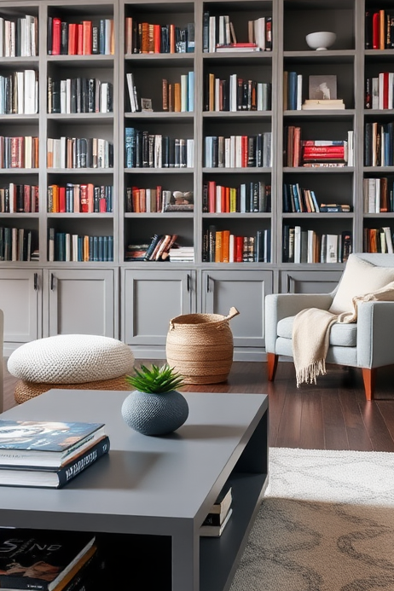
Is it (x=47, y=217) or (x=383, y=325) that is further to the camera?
(x=47, y=217)

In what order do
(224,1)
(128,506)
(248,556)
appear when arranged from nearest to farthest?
(128,506) → (248,556) → (224,1)

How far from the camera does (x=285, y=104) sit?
19.9 feet

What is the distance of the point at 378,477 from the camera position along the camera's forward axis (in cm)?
308

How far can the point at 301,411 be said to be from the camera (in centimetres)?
432

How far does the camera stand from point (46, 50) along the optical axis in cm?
612

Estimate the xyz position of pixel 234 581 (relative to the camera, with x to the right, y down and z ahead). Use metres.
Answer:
(0.09, 0.69, 2.08)

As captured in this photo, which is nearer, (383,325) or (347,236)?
(383,325)

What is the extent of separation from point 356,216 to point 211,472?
4.42 meters

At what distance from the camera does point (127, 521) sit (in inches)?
59.9

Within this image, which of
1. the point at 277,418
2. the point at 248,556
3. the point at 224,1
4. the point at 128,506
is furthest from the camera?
the point at 224,1

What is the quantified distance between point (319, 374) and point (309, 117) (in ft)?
6.71

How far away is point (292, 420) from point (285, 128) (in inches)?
111

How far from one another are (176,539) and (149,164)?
16.0 feet

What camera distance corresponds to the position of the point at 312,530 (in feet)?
8.09

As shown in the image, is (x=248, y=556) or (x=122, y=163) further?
(x=122, y=163)

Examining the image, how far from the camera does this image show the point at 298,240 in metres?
6.11

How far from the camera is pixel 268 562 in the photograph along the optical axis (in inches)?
87.1

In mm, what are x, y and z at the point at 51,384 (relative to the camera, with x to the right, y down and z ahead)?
(-717, 436, 4205)

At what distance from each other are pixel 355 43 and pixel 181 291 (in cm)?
213

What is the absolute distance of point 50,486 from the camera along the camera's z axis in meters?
1.70

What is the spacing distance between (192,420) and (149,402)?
0.82 ft

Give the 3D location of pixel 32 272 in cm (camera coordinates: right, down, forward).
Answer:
(-120, -17, 624)
